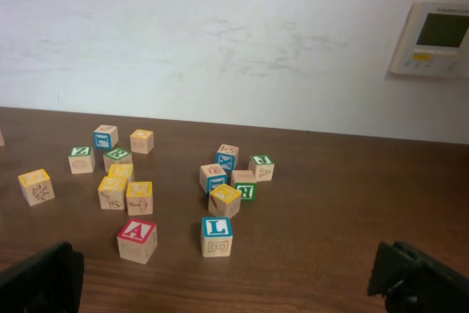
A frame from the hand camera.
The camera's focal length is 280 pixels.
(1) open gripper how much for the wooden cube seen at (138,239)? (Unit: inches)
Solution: About 1.6 inches
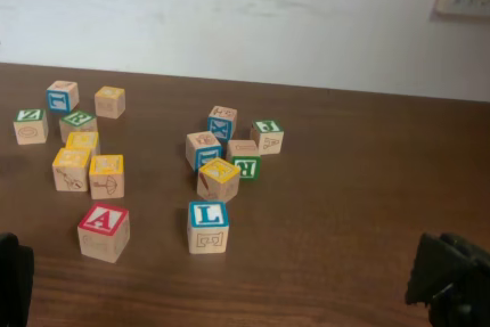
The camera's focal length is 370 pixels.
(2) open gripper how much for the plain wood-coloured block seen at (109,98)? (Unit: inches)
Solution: About 1.5 inches
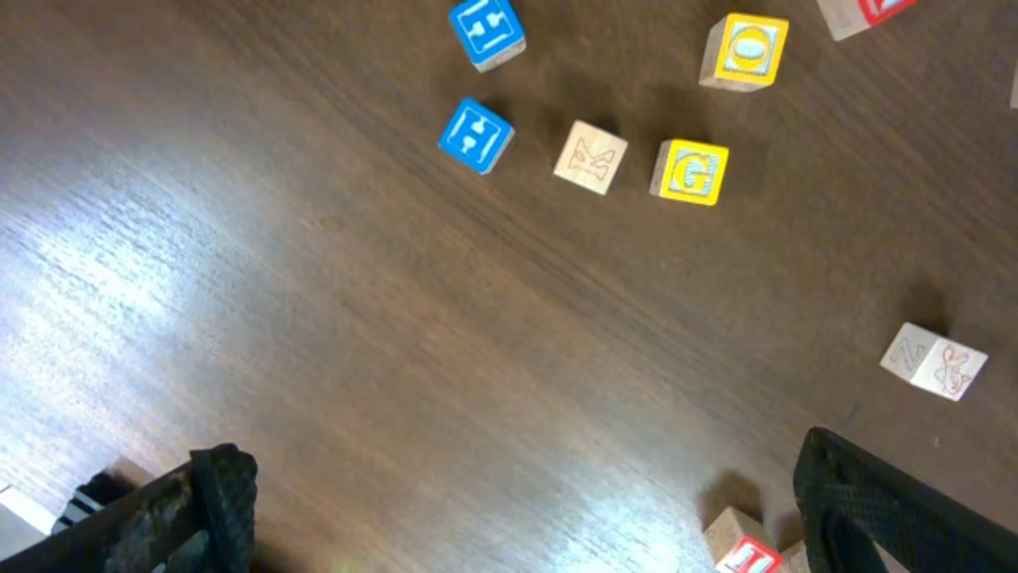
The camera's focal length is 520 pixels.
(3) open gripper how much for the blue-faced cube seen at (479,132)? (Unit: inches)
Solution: About 1.2 inches
